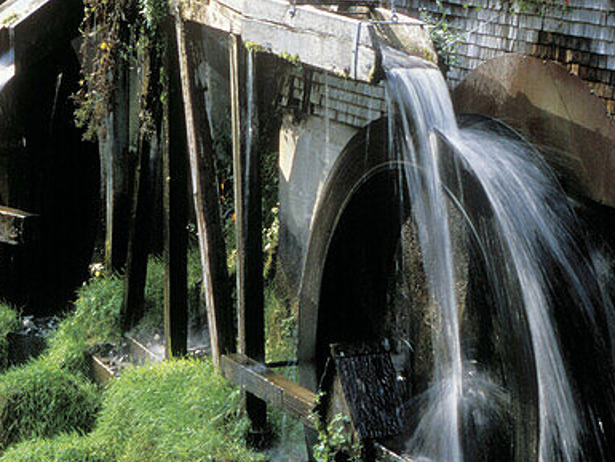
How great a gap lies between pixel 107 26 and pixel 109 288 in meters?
1.63

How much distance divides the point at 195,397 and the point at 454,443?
53.5 inches

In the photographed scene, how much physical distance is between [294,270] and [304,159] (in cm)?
69

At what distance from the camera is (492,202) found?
6491 mm

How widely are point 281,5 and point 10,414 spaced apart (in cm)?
343

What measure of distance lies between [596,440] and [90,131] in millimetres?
3733

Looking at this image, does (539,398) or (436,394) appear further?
(436,394)

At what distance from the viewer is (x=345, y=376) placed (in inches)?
275

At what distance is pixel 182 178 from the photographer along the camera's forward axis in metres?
8.95

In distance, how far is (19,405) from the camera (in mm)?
9037

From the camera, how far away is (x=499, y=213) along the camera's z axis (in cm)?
650

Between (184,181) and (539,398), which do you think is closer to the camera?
(539,398)

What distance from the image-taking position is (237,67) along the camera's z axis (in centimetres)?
779

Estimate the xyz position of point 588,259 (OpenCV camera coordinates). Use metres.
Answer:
(1.20, 0.12, 7.03)

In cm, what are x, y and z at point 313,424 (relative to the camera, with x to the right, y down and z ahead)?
(3, 83, 709)

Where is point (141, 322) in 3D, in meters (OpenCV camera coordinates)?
(-0.97, 0.53, 9.66)

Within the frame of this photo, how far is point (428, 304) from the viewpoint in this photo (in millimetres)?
7848

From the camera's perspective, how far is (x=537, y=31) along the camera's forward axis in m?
7.73

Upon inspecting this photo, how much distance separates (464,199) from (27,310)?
4515mm

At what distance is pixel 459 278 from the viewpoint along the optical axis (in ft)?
23.4
